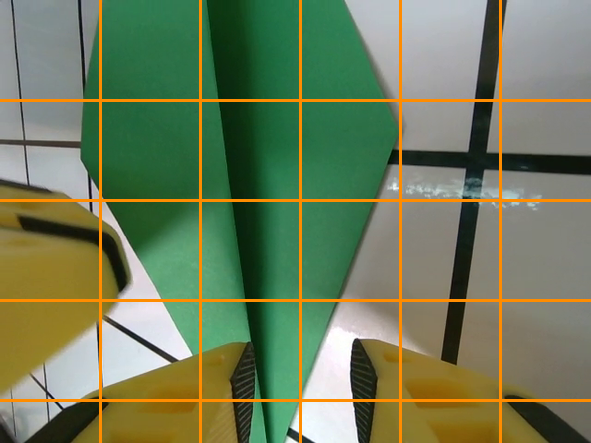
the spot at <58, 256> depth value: 7 centimetres
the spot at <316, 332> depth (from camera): 12 centimetres
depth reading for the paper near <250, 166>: 12 centimetres
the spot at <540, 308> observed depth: 8 centimetres
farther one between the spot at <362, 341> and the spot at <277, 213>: the spot at <277, 213>
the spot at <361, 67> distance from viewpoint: 10 centimetres
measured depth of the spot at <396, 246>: 10 centimetres
